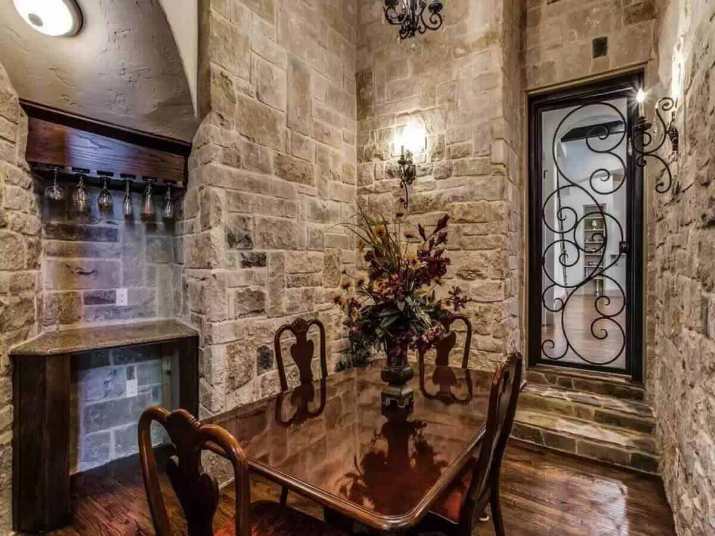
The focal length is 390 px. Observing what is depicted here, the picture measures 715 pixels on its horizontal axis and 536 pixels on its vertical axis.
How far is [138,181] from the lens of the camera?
2.28 m

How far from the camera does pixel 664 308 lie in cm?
227

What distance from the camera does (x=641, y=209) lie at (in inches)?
118

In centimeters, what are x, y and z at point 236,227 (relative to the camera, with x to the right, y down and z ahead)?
(-73, -25, 236)

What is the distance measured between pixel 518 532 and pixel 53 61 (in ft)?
10.5

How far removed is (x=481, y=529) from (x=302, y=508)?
907 millimetres

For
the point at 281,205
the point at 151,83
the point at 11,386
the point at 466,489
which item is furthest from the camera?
the point at 281,205

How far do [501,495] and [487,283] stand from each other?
137cm

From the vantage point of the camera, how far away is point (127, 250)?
251 cm

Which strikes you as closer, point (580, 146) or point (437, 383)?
point (437, 383)

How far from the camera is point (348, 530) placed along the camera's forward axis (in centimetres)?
171

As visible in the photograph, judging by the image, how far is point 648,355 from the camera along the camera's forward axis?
2.89 metres

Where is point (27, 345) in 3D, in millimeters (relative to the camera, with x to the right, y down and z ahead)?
(-1597, 376, 1896)

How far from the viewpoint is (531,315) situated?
3426 mm

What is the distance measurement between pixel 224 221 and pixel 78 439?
154cm

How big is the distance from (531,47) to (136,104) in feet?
10.0

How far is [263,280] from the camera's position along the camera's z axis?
8.33 feet

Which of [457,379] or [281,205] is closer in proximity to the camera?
[457,379]

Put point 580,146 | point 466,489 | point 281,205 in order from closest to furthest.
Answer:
point 466,489, point 281,205, point 580,146

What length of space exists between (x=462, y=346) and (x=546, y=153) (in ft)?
6.11

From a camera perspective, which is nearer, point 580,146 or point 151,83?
point 151,83

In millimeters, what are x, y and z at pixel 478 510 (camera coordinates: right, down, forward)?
(427, 855, 1382)

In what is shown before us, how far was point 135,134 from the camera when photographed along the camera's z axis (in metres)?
2.20
